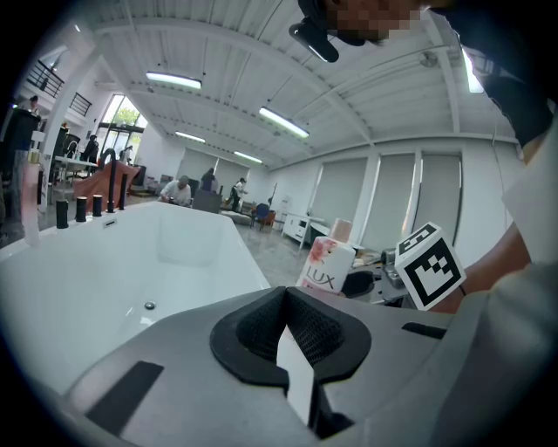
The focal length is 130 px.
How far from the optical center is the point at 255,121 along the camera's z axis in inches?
110.09

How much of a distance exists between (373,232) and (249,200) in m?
4.456

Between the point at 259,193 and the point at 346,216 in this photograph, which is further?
the point at 259,193

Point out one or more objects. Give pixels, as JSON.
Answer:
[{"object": "tub", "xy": [105, 263]}, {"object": "bottle", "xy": [330, 263]}]

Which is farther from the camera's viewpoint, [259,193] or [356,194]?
[259,193]

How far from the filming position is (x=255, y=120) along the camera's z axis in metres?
2.778

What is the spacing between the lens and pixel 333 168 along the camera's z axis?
3.380 meters

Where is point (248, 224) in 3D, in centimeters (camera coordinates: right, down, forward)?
(-102.3, 5.8, 399.3)

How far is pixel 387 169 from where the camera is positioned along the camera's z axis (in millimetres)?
2193

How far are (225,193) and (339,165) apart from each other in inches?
173.11

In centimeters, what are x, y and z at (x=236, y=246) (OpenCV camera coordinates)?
(-22.7, 11.8, 63.4)

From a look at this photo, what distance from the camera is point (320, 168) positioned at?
3.732m

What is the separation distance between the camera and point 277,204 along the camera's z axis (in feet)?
16.982

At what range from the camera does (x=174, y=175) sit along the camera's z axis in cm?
438.9

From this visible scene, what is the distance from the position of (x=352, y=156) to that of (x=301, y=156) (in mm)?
1939

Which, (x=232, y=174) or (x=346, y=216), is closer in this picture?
(x=346, y=216)

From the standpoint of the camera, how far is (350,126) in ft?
7.327

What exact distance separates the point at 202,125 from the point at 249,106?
2.205m
